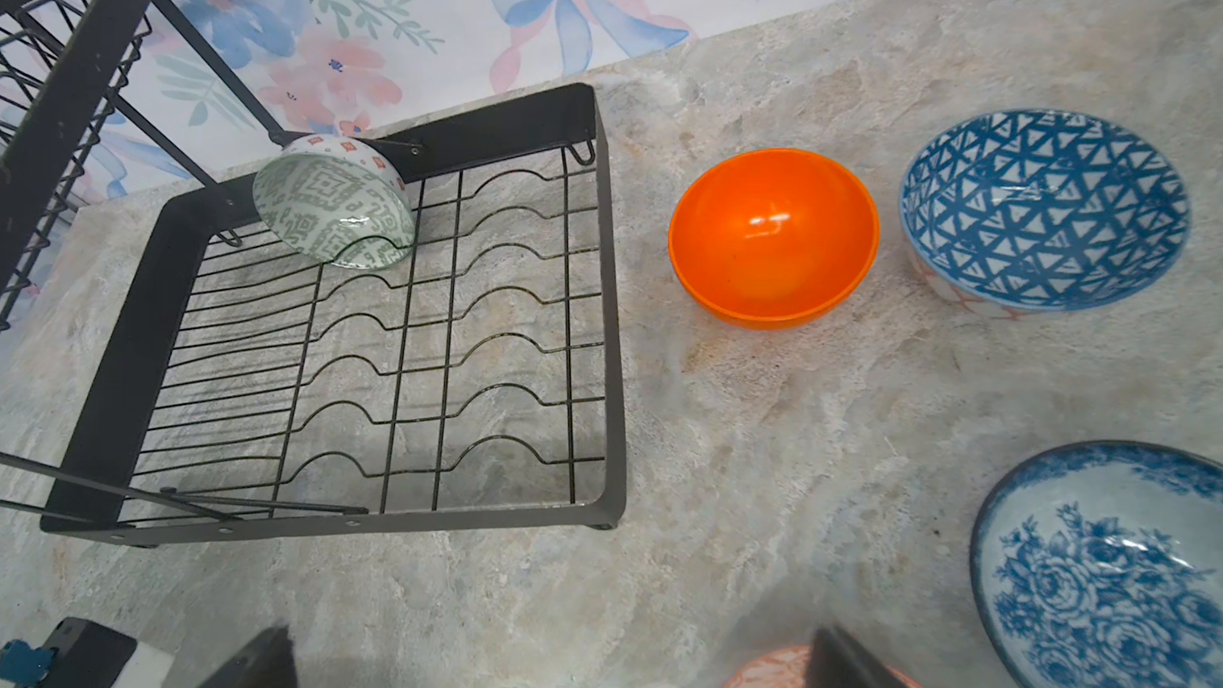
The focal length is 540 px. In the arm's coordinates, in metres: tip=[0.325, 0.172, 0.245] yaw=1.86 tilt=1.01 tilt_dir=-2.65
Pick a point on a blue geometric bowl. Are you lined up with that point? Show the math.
Blue geometric bowl: at (1041, 209)
Going straight down, the gripper lands at: (678, 666)
Error right in the picture ~ 0.234 m
Error up in the picture ~ 0.213 m
Picture right, in the arm's axes = (cos(yaw), sin(yaw)) = (cos(1.86), sin(1.86)) = (-0.285, 0.958)
Picture up, in the arm's axes = (-sin(yaw), cos(yaw)) = (-0.958, -0.285)
Move = error right * picture right + error up * picture up = 0.234 * (-0.285, 0.958) + 0.213 * (-0.958, -0.285) = (-0.271, 0.163) m
Target = tip + move = (0.325, 0.172) + (-0.271, 0.163) = (0.054, 0.335) m
Distance to move = sqrt((-0.271)**2 + 0.163**2) = 0.316 m
Lined up (within 0.02 m)? 0.316 >= 0.02, so no
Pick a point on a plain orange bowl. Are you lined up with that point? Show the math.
Plain orange bowl: at (772, 235)
Going straight down, the gripper lands at: (678, 666)
Error right in the picture ~ 0.089 m
Error up in the picture ~ 0.221 m
Picture right, in the arm's axes = (cos(yaw), sin(yaw)) = (cos(1.86), sin(1.86)) = (-0.285, 0.958)
Picture up, in the arm's axes = (-sin(yaw), cos(yaw)) = (-0.958, -0.285)
Move = error right * picture right + error up * picture up = 0.089 * (-0.285, 0.958) + 0.221 * (-0.958, -0.285) = (-0.237, 0.022) m
Target = tip + move = (0.325, 0.172) + (-0.237, 0.022) = (0.088, 0.194) m
Distance to move = sqrt((-0.237)**2 + 0.022**2) = 0.238 m
Lined up (within 0.02 m)? 0.238 >= 0.02, so no
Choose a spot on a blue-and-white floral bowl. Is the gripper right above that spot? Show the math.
Blue-and-white floral bowl: at (1159, 620)
Going straight down, the gripper lands at: (678, 666)
Error right in the picture ~ 0.206 m
Error up in the picture ~ 0.014 m
Picture right, in the arm's axes = (cos(yaw), sin(yaw)) = (cos(1.86), sin(1.86)) = (-0.285, 0.958)
Picture up, in the arm's axes = (-sin(yaw), cos(yaw)) = (-0.958, -0.285)
Move = error right * picture right + error up * picture up = 0.206 * (-0.285, 0.958) + 0.014 * (-0.958, -0.285) = (-0.072, 0.193) m
Target = tip + move = (0.325, 0.172) + (-0.072, 0.193) = (0.253, 0.365) m
Distance to move = sqrt((-0.072)**2 + 0.193**2) = 0.206 m
Lined up (within 0.02 m)? 0.206 >= 0.02, so no
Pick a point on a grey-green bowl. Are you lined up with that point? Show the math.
Grey-green bowl: at (333, 209)
Going straight down, the gripper lands at: (678, 666)
Error right in the picture ~ -0.233 m
Error up in the picture ~ 0.307 m
Picture right, in the arm's axes = (cos(yaw), sin(yaw)) = (cos(1.86), sin(1.86)) = (-0.285, 0.958)
Picture up, in the arm's axes = (-sin(yaw), cos(yaw)) = (-0.958, -0.285)
Move = error right * picture right + error up * picture up = -0.233 * (-0.285, 0.958) + 0.307 * (-0.958, -0.285) = (-0.228, -0.311) m
Target = tip + move = (0.325, 0.172) + (-0.228, -0.311) = (0.097, -0.139) m
Distance to move = sqrt((-0.228)**2 + (-0.311)**2) = 0.386 m
Lined up (within 0.02 m)? 0.386 >= 0.02, so no
